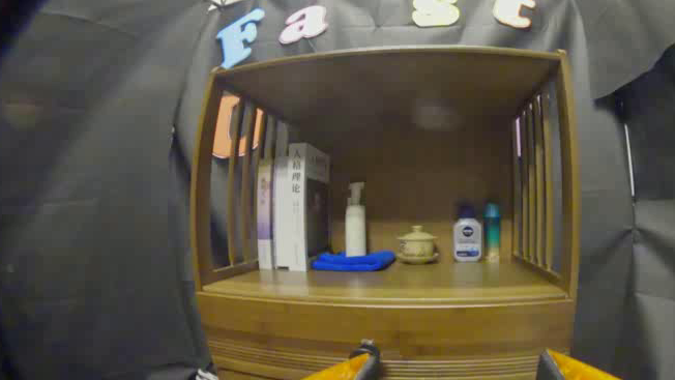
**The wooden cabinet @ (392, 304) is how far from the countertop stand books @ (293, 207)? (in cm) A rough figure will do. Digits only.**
32

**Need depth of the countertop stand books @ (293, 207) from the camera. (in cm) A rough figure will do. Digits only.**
64

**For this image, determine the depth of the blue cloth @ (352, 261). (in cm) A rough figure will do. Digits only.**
61

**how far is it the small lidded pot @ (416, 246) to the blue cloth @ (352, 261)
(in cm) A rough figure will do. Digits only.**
14

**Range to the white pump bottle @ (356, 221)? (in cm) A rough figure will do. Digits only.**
73

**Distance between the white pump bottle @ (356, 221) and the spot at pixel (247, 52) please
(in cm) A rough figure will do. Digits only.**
114

